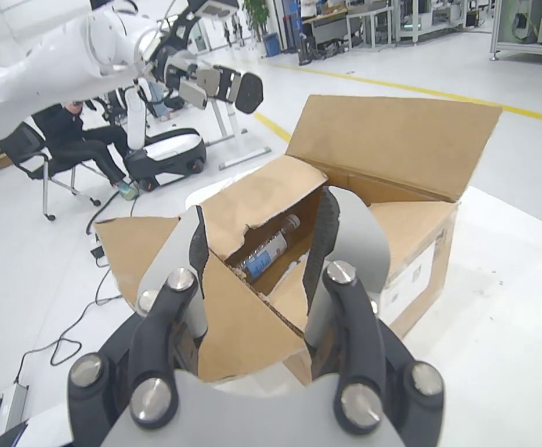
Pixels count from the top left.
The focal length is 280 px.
what depth is point x=483, y=279 at
Answer in a sentence.
The camera is 0.391 meters from point x=483, y=279.
what depth is point x=83, y=47 at
Answer in a sentence.
The camera is 0.371 meters from point x=83, y=47.
what depth is point x=194, y=13 at
Answer in a sentence.
The camera is 0.333 meters from point x=194, y=13.
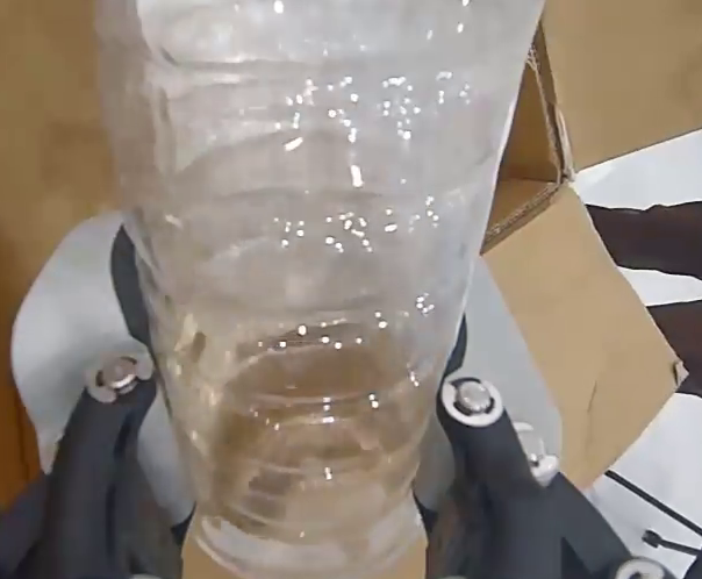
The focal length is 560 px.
what depth is point x=93, y=251 at
Answer in a sentence.
The camera is 0.106 meters from point x=93, y=251.
what depth is point x=467, y=437 at
Answer in a sentence.
The camera is 0.087 meters from point x=467, y=437.
what depth is point x=661, y=37 at
Answer in a sentence.
The camera is 0.268 meters from point x=661, y=37.
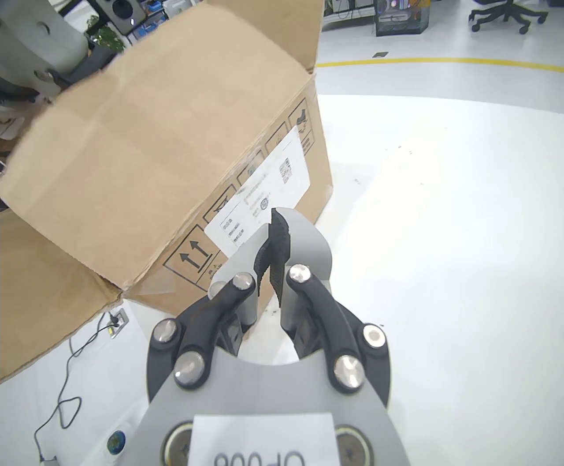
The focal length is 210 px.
what depth is point x=470, y=34 at
Answer in a sentence.
The camera is 1.391 meters from point x=470, y=34.
what depth is point x=367, y=97 at
Answer in a sentence.
The camera is 0.408 meters from point x=367, y=97.
what depth is point x=475, y=312 at
Answer in a sentence.
The camera is 0.169 meters from point x=475, y=312.
